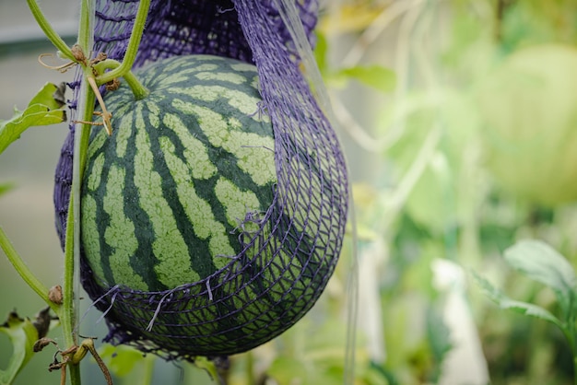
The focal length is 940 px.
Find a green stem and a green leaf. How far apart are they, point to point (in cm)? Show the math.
Green stem: pixel (127, 76), depth: about 72.3 cm
Green leaf: pixel (515, 304), depth: about 81.0 cm
Gap across the image: about 36.8 cm
Depth gap = 81.0 - 72.3 = 8.7 cm
Distance = sqrt(gap across the image^2 + depth gap^2) = sqrt(36.8^2 + 8.7^2) = 37.8 cm
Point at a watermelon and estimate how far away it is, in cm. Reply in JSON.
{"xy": [194, 215], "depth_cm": 69.1}
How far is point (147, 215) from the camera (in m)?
0.693
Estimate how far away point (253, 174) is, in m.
0.706
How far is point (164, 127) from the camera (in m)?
0.710
